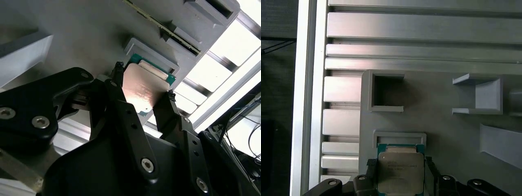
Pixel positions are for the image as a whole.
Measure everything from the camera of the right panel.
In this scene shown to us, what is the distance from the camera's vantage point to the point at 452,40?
0.199 meters

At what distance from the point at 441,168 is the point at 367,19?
7.87 inches

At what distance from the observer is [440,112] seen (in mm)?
190

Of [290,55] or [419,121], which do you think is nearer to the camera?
[419,121]

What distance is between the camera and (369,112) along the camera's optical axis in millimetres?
189

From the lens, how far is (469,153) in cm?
18.8

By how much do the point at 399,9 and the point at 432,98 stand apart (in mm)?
117

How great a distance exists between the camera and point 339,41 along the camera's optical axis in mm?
202

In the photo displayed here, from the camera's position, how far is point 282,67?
3.489 ft

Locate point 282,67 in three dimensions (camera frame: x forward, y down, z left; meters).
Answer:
(1.064, -0.216, 0.722)

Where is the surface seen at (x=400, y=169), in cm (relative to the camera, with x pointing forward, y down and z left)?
(14.7, 6.4, -0.9)

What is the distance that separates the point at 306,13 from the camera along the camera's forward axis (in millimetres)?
199

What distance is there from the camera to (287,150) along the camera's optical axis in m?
1.032

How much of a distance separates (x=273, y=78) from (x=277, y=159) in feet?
1.728

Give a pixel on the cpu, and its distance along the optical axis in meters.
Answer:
(401, 171), 0.147 meters

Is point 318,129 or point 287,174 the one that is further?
point 287,174

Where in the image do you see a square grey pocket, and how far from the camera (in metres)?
[387, 91], 0.190 metres

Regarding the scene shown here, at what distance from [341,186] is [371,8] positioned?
0.642ft
